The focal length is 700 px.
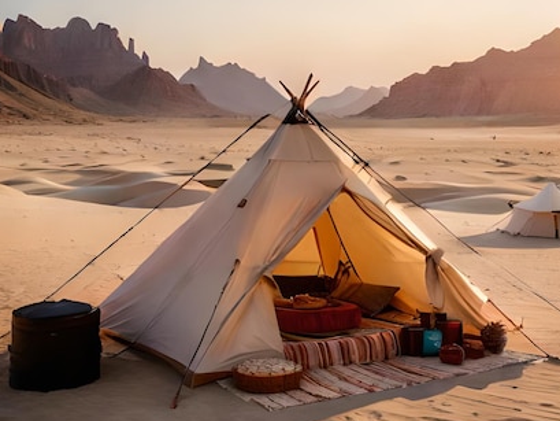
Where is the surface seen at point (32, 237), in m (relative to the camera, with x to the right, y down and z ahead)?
(-5.35, 0.59, 15.39)

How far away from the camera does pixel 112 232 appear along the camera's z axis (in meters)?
16.7

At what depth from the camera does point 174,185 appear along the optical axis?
966 inches

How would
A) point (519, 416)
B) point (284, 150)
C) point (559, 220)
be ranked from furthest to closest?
point (559, 220)
point (284, 150)
point (519, 416)

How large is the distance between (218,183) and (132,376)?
20.0m

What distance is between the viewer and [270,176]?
25.6 ft

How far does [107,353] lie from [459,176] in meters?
25.7

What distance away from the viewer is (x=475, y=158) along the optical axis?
4371 centimetres

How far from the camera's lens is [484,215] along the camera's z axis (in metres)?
20.9

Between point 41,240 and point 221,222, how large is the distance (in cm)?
867

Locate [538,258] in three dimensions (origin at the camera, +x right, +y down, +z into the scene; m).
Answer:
(5.32, 0.99, 14.06)

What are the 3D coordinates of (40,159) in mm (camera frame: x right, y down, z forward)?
(-12947, -2745, 38502)

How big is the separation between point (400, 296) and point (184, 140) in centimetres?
5463

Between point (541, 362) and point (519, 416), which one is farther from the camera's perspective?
point (541, 362)

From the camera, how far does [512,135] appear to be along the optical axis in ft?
258

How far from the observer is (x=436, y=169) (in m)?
34.5

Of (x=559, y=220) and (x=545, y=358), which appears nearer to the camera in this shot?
(x=545, y=358)

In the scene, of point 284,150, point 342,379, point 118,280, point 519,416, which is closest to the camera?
point 519,416

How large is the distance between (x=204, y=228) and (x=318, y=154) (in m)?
1.56

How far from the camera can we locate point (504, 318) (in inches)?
328

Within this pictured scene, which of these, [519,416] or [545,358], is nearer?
[519,416]

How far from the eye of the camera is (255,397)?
20.3ft

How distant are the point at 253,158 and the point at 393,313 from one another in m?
2.69
